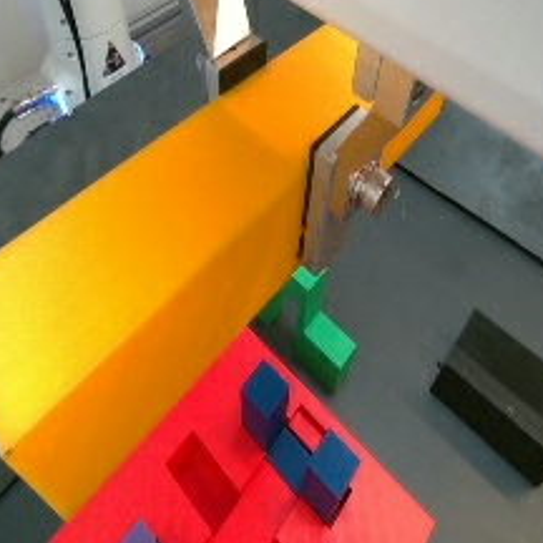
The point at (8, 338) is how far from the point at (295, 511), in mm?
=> I'd say 294 millimetres.
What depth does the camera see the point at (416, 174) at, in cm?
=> The depth is 62.4 centimetres.
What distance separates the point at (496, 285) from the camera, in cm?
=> 53.0 centimetres, roughly.
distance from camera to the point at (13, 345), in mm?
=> 87 millimetres, roughly.
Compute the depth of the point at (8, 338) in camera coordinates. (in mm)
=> Approximately 88 millimetres.
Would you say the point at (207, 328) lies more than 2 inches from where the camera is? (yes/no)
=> Yes.
